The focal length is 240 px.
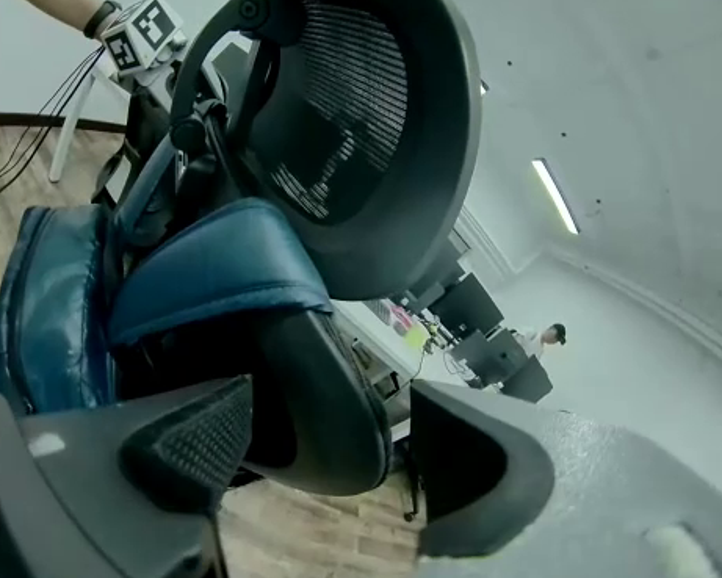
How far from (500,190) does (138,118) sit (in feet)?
13.898

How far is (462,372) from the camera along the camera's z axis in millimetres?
1395

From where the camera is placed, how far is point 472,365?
5.109ft

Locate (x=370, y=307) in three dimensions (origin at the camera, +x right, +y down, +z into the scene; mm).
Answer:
(38, 75, 952)

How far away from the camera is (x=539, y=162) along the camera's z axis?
6.942ft

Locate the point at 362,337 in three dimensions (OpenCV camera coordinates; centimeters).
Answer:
(0.7, 16.8, 81.8)

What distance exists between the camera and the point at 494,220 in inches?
138.88

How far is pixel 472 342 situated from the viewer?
1.467 meters

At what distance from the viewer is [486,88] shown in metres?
1.855

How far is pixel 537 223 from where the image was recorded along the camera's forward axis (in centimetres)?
352.8

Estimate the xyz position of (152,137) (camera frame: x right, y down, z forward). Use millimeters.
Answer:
(-675, -496, 506)

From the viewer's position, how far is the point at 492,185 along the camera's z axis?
331.7 centimetres

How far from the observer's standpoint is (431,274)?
3.503ft
